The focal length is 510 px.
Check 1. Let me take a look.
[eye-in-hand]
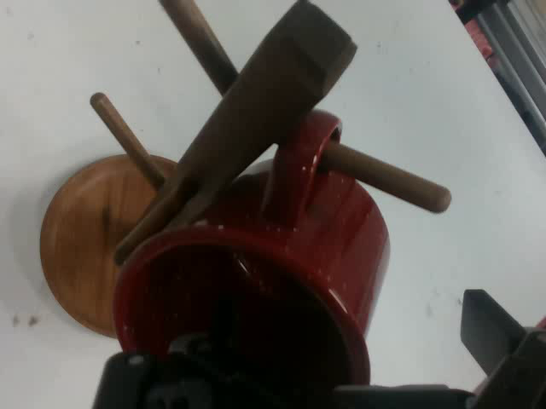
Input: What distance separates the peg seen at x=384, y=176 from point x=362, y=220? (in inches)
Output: 1.9in.
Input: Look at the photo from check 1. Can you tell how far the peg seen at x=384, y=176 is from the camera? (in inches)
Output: 6.5in.
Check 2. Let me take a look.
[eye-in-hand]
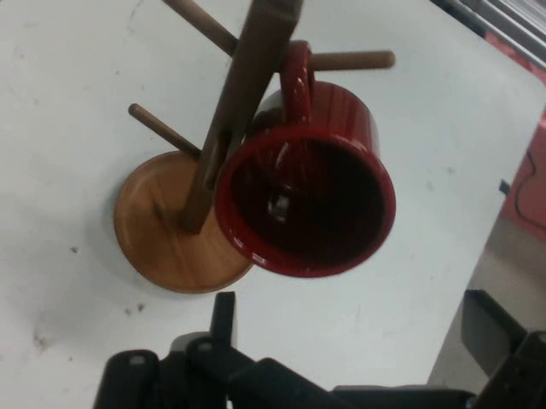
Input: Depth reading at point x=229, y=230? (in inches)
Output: 11.6in.
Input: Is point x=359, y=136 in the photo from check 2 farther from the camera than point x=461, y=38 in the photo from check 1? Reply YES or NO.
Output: NO.
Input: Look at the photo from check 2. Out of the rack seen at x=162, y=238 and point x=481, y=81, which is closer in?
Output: The rack seen at x=162, y=238.
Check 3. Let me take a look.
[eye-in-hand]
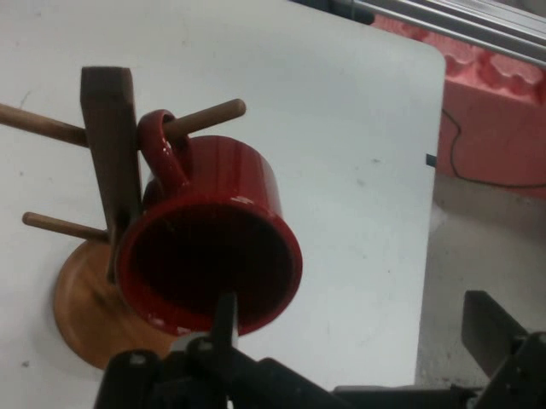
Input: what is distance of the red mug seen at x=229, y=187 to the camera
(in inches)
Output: 10.5in.
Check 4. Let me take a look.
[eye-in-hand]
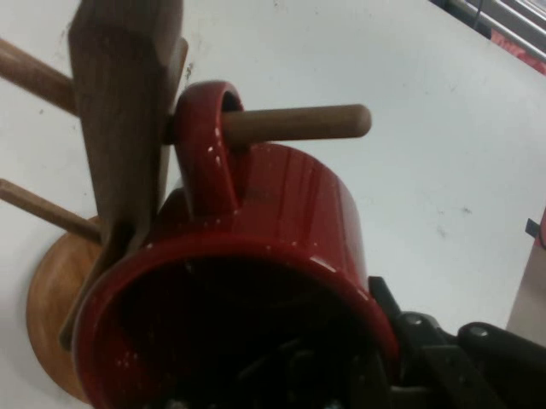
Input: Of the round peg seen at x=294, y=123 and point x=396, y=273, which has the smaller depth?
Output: The round peg seen at x=294, y=123.
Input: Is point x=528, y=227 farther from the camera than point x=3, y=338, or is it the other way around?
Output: Point x=528, y=227.
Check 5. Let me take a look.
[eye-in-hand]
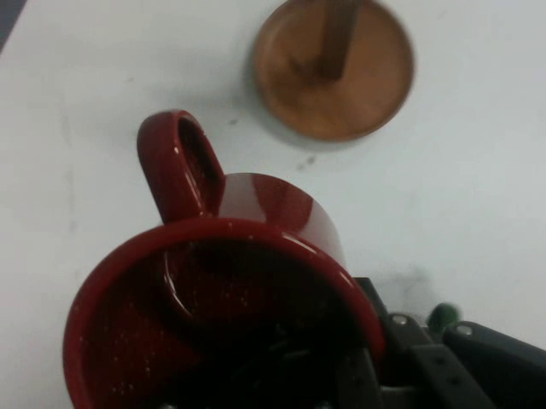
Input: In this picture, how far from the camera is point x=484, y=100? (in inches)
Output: 19.0in.
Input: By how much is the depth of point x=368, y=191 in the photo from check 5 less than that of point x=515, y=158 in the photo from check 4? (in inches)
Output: 3.5in.
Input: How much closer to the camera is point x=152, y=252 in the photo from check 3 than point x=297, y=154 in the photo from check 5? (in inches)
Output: 5.9in.
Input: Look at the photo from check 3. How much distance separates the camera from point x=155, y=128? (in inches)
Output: 10.4in.
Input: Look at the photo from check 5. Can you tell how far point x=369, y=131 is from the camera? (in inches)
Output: 18.3in.
